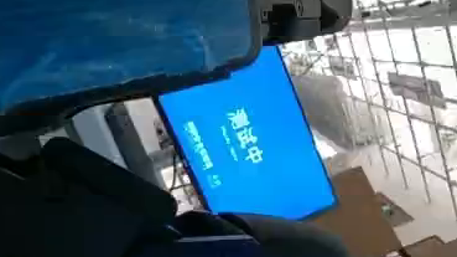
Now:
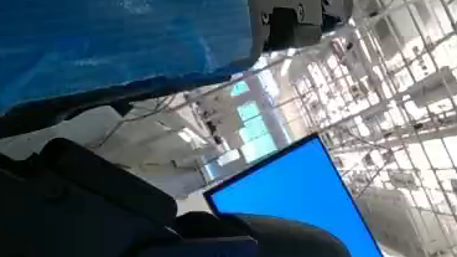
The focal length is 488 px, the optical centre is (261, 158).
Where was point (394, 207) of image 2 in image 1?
[330, 94]
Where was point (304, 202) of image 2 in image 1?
[241, 79]
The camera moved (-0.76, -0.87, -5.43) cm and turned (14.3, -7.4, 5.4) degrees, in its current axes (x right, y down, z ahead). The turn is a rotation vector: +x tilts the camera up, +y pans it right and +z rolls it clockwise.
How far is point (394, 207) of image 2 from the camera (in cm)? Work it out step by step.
In image 1: (330, 94)
Lens distortion: small
Without the rotation = (330, 94) rotated by (-14.3, 7.4, -5.4) degrees = (395, 207)
Parallax in x = 395 - 394 = 1 px, too small to triangulate
Estimated depth ≈ 562.3 cm
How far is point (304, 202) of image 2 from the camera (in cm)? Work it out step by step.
In image 1: (241, 79)
Lens distortion: small
Without the rotation = (241, 79) rotated by (-14.3, 7.4, -5.4) degrees = (303, 201)
Parallax in x = 303 - 304 = -1 px, too small to triangulate
Estimated depth ≈ 134.1 cm
